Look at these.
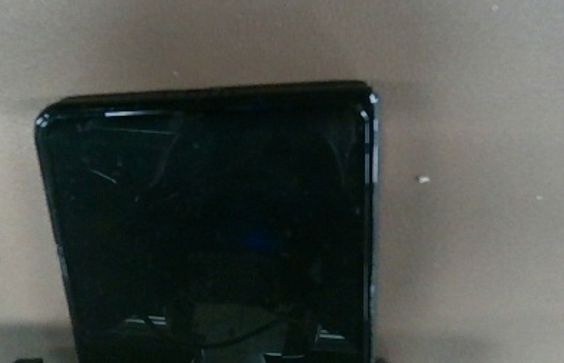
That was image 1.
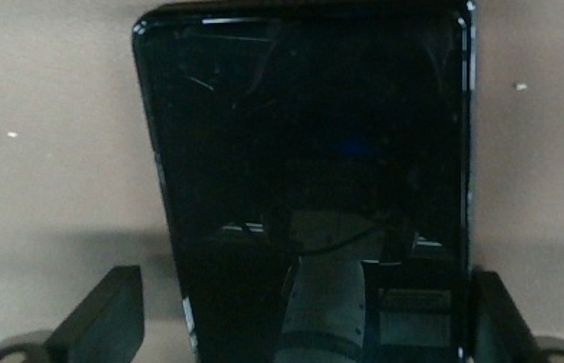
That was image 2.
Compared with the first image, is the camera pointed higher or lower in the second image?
lower
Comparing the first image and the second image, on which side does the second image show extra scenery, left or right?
left
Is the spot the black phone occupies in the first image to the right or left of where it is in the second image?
left
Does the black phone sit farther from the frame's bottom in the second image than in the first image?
yes
